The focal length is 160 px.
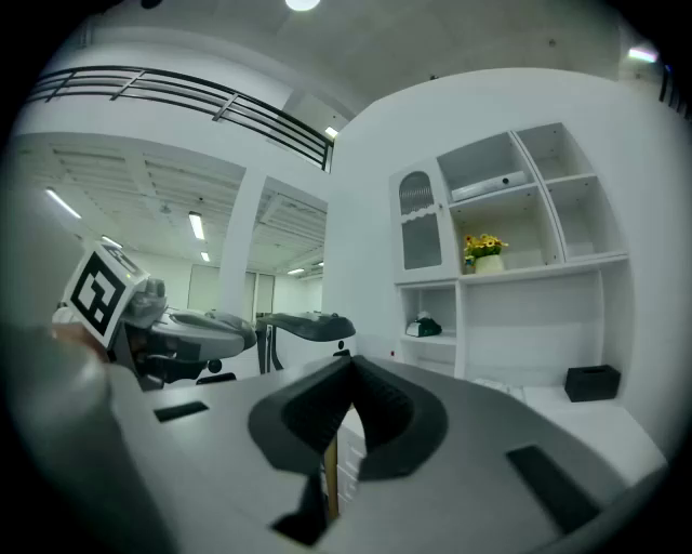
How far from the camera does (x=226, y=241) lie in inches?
45.08

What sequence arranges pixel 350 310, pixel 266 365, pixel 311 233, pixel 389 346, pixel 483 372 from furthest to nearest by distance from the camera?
pixel 311 233 → pixel 350 310 → pixel 389 346 → pixel 266 365 → pixel 483 372

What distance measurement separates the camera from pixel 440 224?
2.093 feet

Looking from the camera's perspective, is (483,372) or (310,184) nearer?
(483,372)

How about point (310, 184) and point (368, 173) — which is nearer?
point (368, 173)

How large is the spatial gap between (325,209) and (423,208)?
154.4 centimetres

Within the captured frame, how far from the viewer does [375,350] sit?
43.76 inches

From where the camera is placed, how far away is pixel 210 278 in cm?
419.4

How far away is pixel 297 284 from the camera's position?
537.3 cm

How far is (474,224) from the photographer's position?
27.82 inches

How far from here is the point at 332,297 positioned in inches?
61.98

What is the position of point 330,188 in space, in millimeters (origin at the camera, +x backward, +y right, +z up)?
(-1921, -233, 1103)

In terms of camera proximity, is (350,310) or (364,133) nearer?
(350,310)

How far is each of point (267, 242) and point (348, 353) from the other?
3.475 metres

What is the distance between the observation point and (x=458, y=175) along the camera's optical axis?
2.405ft

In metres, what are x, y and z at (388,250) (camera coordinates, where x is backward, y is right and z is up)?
(-1.155, 0.289, 0.183)

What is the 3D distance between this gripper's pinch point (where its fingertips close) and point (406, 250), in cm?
73.1

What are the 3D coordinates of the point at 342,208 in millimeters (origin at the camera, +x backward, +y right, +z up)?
(-1659, -69, 717)

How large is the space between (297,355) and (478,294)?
98.0 cm

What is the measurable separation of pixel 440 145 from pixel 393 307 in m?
1.220

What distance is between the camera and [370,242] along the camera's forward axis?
4.262 feet

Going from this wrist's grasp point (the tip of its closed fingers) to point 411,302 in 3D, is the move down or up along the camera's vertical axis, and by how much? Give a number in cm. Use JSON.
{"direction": "down", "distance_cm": 8.9}

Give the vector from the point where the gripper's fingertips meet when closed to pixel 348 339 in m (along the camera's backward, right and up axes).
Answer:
(-0.886, 0.007, -0.348)

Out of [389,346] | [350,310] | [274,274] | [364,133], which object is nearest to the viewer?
[389,346]

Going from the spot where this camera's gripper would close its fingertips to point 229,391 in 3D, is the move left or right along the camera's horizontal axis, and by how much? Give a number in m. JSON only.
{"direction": "left", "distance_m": 0.041}

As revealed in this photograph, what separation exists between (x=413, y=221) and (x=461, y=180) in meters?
0.439

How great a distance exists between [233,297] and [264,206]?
1.593 metres
